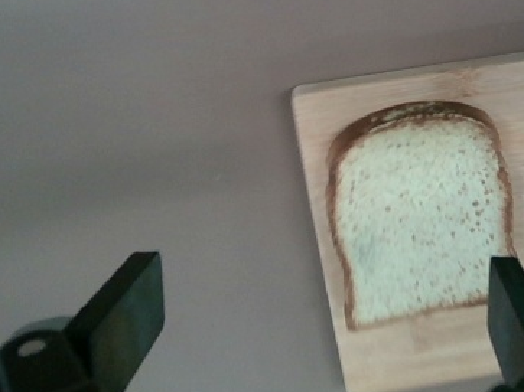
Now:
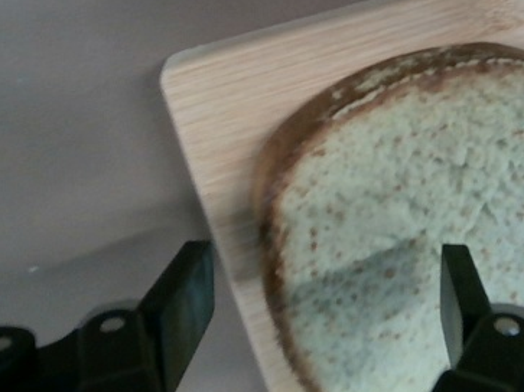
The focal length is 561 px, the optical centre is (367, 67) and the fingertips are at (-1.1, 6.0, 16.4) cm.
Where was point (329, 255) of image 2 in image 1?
[359, 194]
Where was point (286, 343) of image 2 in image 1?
[333, 232]
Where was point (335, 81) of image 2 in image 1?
[375, 111]
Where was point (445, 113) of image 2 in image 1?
[424, 136]
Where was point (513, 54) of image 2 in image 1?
[465, 111]
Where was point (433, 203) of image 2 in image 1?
[413, 179]
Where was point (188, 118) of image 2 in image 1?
[302, 119]
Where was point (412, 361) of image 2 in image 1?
[394, 255]
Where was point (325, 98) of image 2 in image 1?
[367, 120]
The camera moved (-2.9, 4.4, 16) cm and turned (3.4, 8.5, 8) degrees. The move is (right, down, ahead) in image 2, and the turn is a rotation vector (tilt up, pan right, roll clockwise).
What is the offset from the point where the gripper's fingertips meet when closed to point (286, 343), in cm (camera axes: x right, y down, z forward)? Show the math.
Same point in image 1: (333, 232)
Lens distortion: small
With the camera's turn undone = (333, 232) rotated by (-3.4, -8.5, -8) degrees = (274, 281)
Parallax in y = 281 − 343 = -62 px
Pixels from centre = 281 − 67 = 214 px
Depth = (focal length × move down − pixels from centre × move ahead) ÷ parallax = (561 × 4.4 − 214 × 16) ÷ (-62) = (2468.4 − 3424) ÷ (-62) = -955.6 ÷ (-62) = 15.4 cm
Right of the camera = (x − centre x) × depth ÷ focal length = (286 − 367) × 15.4 ÷ 561 = -2.2 cm
Down from the camera = (y − centre y) × depth ÷ focal length = (343 − 67) × 15.4 ÷ 561 = 7.6 cm
Offset = (right, down, depth) − fingertips = (-2.2, 7.6, 15.4) − (-1.1, 6.0, 16.4) = (-1.1, 1.6, -1.0) cm
If I closed now, would that point be between the fingertips? maybe
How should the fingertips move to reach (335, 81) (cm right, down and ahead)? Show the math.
Same point in image 1: (375, 111)
Lens distortion: small
With the camera's turn undone = (375, 111) rotated by (-3.4, -8.5, -8) degrees = (300, 149)
Parallax in y = 149 − 81 = 68 px
Pixels from centre = 149 − 67 = 82 px
Depth = (focal length × move down − pixels from centre × move ahead) ÷ parallax = (561 × 4.4 − 82 × 16) ÷ 68 = (2468.4 − 1312) ÷ 68 = 1156.4 ÷ 68 = 17.0 cm
Right of the camera = (x − centre x) × depth ÷ focal length = (335 − 367) × 17.0 ÷ 561 = -1.0 cm
Down from the camera = (y − centre y) × depth ÷ focal length = (81 − 67) × 17.0 ÷ 561 = 0.4 cm
Offset = (right, down, depth) − fingertips = (-1.0, 0.4, 17.0) − (-1.1, 6.0, 16.4) = (0.1, -5.6, 0.6) cm
If I closed now, would that point be between the fingertips? no
